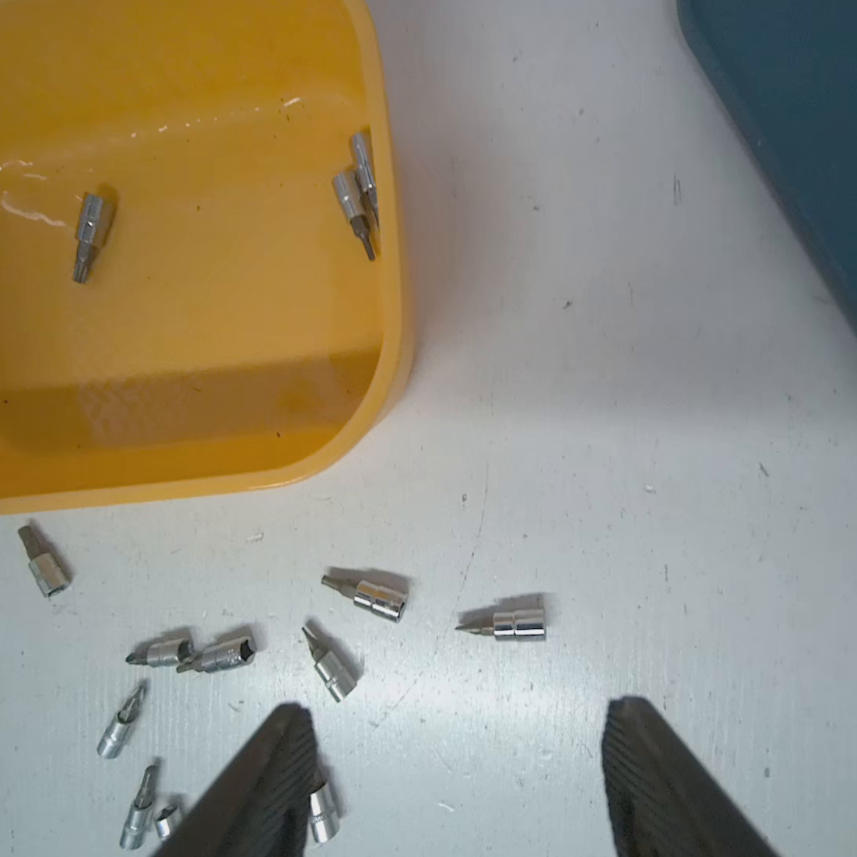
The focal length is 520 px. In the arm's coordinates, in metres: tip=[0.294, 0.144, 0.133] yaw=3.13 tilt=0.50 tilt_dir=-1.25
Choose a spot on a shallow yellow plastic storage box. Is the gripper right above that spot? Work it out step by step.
Shallow yellow plastic storage box: at (167, 74)
Going straight down, the gripper lands at: (473, 547)
Offset right in the picture ~ -0.123 m
Offset up in the picture ~ 0.180 m
Picture right, in the arm's axes = (cos(yaw), sin(yaw)) = (cos(3.13), sin(3.13)) = (-1.000, 0.012)
Picture up, in the arm's axes = (-sin(yaw), cos(yaw)) = (-0.012, -1.000)
Move = offset right * picture right + offset up * picture up = -0.123 * (-1.000, 0.012) + 0.180 * (-0.012, -1.000) = (0.121, -0.181) m
Goal = tip + move = (0.294, 0.144) + (0.121, -0.181) = (0.415, -0.037) m
Distance to move = sqrt(0.121**2 + (-0.181)**2) = 0.218 m
Lined up (within 0.02 m)? 0.218 >= 0.02, so no
